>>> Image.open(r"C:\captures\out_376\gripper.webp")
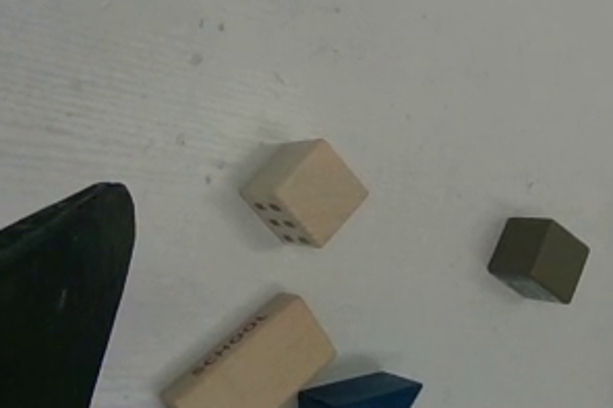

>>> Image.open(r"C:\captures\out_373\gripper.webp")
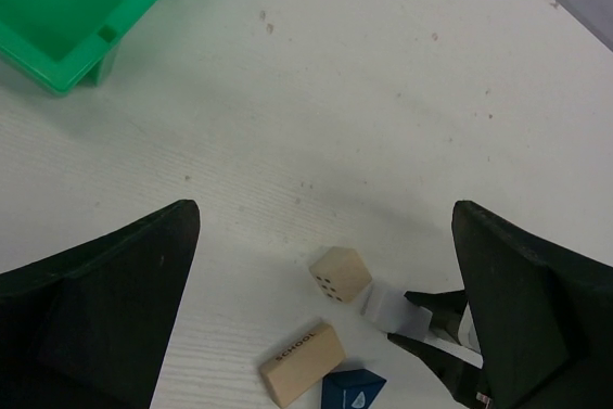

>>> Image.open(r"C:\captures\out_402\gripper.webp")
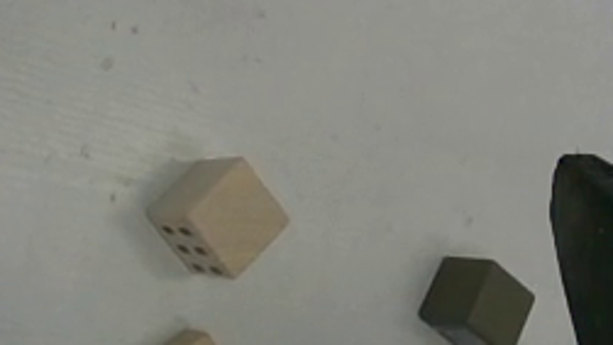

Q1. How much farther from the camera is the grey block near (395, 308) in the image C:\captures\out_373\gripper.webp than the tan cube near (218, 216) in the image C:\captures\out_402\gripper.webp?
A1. 54 mm

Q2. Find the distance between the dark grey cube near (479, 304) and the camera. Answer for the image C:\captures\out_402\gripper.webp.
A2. around 370 mm

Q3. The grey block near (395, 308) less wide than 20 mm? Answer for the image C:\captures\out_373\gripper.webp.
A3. no

